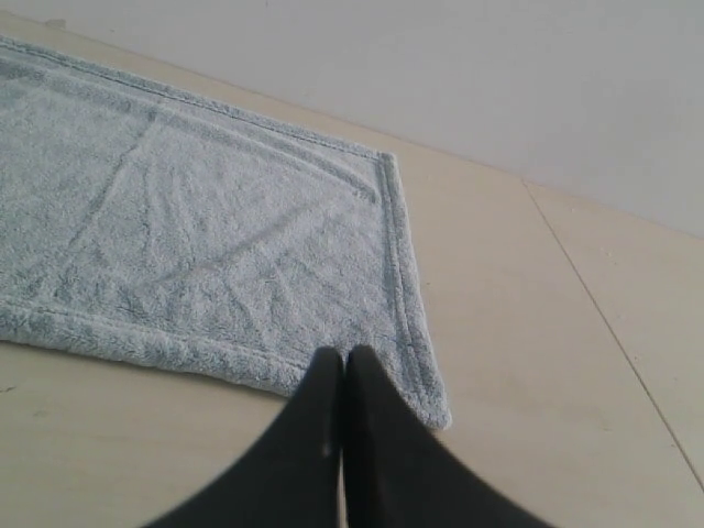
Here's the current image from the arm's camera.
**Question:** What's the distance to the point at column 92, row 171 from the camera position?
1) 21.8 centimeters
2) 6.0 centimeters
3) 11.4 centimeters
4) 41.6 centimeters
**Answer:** 4

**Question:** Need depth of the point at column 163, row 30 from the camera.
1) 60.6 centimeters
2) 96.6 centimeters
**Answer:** 1

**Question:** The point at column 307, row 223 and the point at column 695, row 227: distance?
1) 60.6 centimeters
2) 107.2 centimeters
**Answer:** 1

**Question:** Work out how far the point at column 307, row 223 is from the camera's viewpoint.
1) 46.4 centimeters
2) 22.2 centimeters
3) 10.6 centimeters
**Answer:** 1

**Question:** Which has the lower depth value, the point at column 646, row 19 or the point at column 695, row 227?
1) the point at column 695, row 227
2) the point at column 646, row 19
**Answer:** 2

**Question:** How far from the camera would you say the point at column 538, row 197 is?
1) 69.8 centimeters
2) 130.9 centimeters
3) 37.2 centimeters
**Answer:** 1

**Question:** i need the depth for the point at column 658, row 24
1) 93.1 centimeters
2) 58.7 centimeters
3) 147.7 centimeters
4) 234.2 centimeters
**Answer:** 2

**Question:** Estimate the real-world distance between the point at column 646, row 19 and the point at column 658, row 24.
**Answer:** 1.6 centimeters

